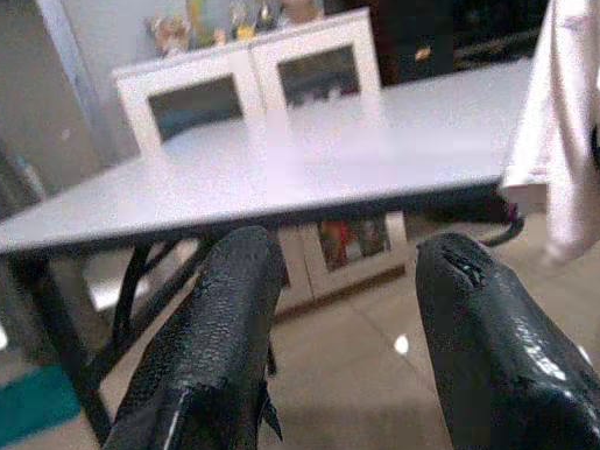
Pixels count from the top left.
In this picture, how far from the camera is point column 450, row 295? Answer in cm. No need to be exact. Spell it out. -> Eight centimetres
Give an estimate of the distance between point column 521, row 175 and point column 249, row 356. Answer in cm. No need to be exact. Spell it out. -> Thirty-three centimetres
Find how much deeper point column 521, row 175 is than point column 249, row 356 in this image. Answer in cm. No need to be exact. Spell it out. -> Twenty-eight centimetres
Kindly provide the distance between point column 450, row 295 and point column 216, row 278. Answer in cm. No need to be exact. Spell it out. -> Four centimetres
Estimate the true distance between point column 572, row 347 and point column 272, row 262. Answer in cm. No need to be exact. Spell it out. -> Five centimetres
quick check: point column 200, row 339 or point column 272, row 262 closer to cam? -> Point column 200, row 339
